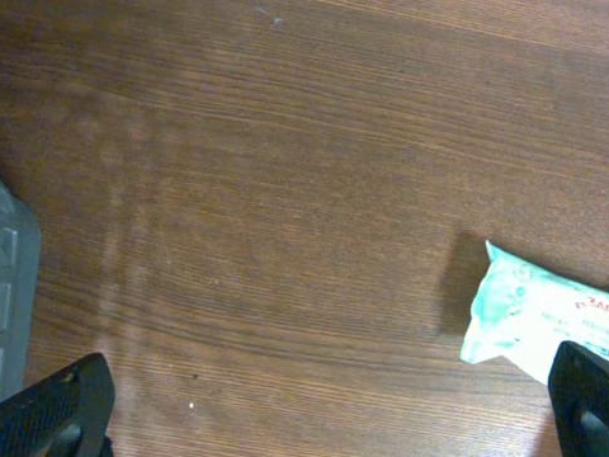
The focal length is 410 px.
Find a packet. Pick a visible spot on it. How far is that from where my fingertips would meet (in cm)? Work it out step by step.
Where the fingertips would meet: pixel (318, 375), depth: about 9.5 cm
Packet: pixel (537, 310), depth: about 26.7 cm
Forward = object depth - fingertip depth = 26.7 - 9.5 = 17.2 cm
Right of the fingertips: about 14.1 cm
Down from the fingertips: about 1.9 cm
Total distance = sqrt(forward^2 + right^2 + down^2) = sqrt(17.2^2 + 14.1^2 + 1.9^2) = 22.3 cm
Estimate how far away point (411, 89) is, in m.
0.319
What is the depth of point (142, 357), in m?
0.282
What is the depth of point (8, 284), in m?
0.245
